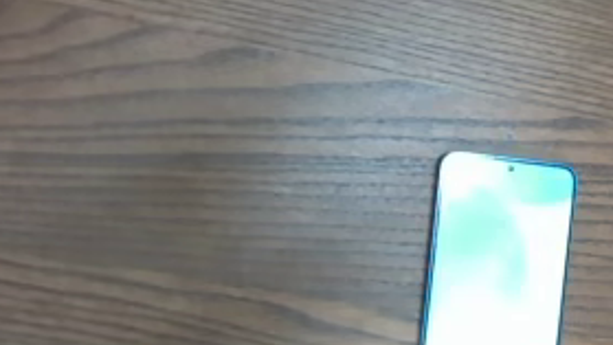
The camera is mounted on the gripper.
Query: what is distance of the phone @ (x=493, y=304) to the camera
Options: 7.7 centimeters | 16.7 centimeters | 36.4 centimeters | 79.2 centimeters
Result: 36.4 centimeters
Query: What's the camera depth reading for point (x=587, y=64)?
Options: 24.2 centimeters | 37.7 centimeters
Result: 37.7 centimeters
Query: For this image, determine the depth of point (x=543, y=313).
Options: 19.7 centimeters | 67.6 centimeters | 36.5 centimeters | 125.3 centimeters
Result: 36.5 centimeters
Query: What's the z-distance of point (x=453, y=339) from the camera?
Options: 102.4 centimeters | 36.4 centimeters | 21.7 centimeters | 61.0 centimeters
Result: 36.4 centimeters
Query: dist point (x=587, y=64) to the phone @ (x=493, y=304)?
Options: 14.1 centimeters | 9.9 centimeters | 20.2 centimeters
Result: 14.1 centimeters
